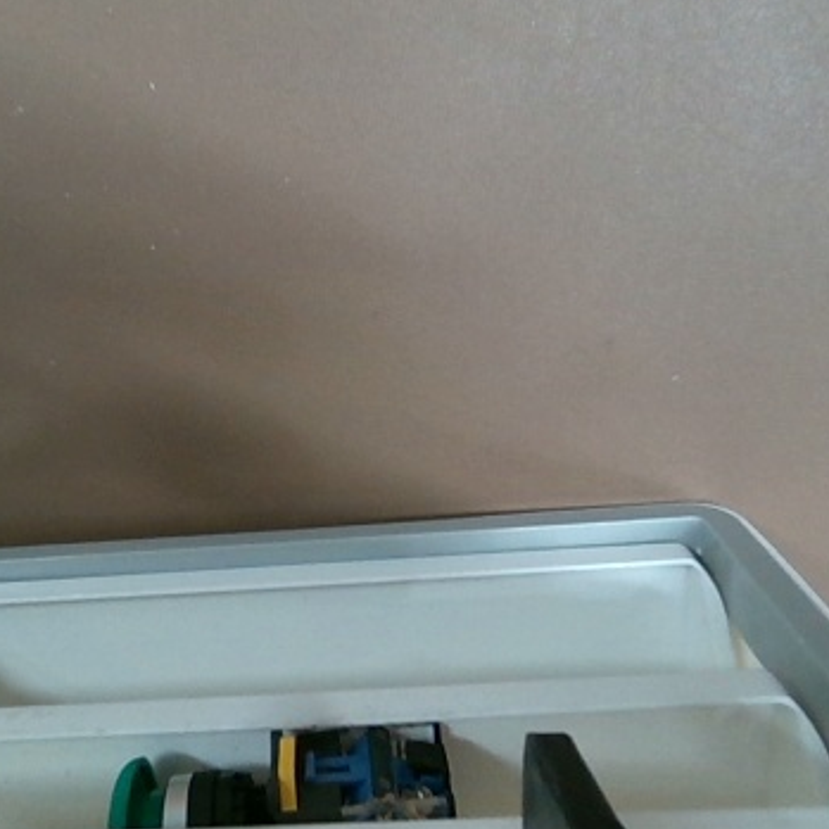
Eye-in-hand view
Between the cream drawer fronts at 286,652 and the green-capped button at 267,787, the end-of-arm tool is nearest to the green-capped button.
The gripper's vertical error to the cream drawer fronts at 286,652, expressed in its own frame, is 2.2 cm down.
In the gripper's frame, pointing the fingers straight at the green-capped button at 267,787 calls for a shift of 0.1 cm left and 2.4 cm down.
